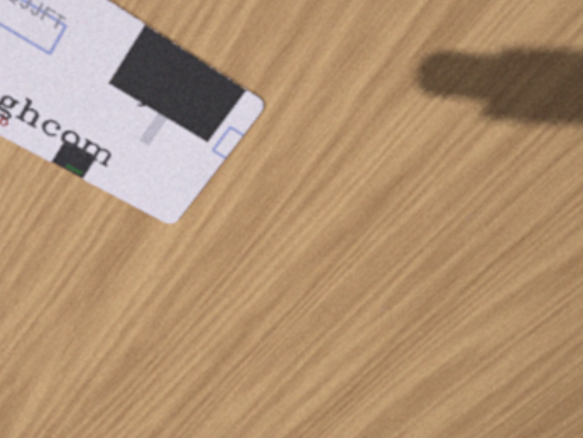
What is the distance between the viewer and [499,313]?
24.3cm

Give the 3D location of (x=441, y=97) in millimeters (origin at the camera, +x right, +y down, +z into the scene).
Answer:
(45, -37, 189)

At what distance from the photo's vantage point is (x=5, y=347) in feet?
0.765

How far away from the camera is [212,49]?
0.175 m

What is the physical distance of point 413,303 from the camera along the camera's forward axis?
23.6 centimetres

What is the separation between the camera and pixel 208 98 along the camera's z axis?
0.182 m

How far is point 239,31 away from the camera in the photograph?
6.78 inches

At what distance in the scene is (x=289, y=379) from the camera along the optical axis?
25.5 centimetres

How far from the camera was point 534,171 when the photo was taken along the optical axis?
207 mm

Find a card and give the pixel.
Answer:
(83,82)
